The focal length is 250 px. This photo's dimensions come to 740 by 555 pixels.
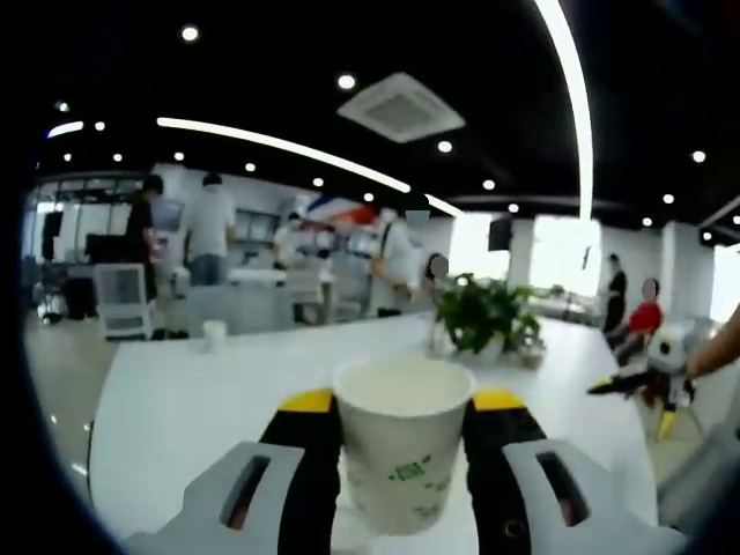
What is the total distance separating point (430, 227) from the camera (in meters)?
6.856

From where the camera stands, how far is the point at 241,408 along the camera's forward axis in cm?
38.2

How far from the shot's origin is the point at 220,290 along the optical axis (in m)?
0.735

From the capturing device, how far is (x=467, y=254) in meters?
6.114

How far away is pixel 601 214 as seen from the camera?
3857mm

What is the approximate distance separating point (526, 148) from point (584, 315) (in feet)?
7.956

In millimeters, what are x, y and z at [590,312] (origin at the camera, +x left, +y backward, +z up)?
(-2590, -2498, -377)

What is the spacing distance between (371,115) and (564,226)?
4778 millimetres

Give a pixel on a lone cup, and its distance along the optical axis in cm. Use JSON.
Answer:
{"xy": [213, 333], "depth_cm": 55.9}

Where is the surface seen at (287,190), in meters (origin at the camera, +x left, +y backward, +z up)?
(2.332, -4.682, 2.035)

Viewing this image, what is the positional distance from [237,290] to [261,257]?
408.7cm

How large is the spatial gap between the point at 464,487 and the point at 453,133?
141.93 inches

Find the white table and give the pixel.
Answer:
(185, 392)

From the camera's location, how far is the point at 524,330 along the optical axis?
763mm

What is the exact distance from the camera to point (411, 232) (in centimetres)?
161.1

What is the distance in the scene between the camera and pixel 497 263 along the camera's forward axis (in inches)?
220.08

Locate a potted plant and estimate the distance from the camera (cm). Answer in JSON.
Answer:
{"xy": [485, 313], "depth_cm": 68.3}

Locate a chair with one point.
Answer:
(120, 301)

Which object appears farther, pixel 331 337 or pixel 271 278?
pixel 271 278

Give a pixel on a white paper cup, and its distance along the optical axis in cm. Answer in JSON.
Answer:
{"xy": [400, 452], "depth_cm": 7.5}
